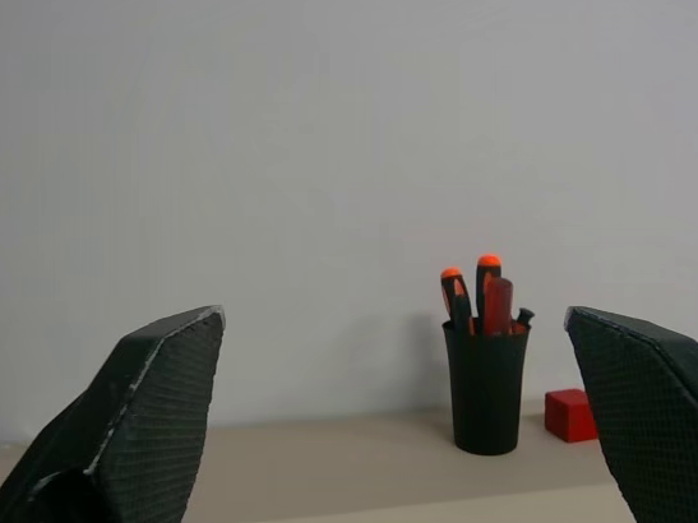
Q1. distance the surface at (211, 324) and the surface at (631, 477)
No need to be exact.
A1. Just about 77 millimeters.

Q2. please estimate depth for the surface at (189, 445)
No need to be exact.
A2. Maybe 83 millimeters.

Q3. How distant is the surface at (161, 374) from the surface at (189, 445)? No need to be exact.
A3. I get 18 millimeters.

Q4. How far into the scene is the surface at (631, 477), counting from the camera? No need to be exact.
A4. I'd estimate 79 millimeters.

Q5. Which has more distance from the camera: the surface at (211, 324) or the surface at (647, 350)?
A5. The surface at (211, 324) is more distant.

